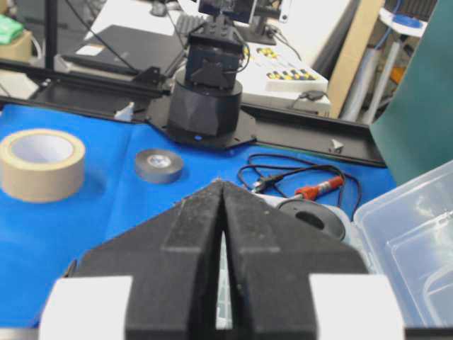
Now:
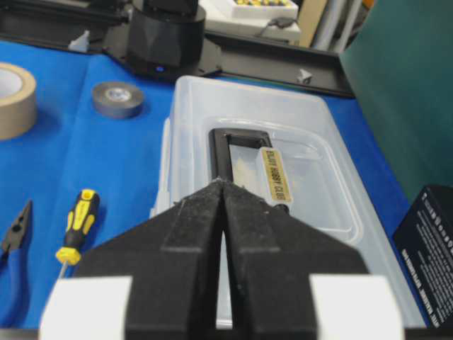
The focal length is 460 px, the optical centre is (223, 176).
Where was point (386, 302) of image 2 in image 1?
on the gripper
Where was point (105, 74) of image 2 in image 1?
[146, 142]
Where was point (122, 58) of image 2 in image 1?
[163, 127]
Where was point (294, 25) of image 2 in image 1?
[324, 97]
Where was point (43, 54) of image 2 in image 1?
[91, 123]
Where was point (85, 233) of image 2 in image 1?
hidden
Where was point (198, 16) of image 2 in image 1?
[235, 90]
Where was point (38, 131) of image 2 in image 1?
[84, 193]
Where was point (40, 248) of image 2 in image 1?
hidden
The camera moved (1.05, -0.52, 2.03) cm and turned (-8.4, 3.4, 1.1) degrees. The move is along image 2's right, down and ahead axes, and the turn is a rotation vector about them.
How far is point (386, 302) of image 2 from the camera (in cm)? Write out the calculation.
In image 1: it moves with the camera, so can't triangulate
Depth: about 8.0 cm
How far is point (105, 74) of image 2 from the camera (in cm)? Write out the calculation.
In image 1: (146, 142)
Lens distortion: small
Without the rotation = (146, 142) rotated by (8.4, -3.4, -1.1) degrees = (114, 74)
Disparity in x = 114 - 105 = 9 px, too small to triangulate
Depth: about 71.0 cm
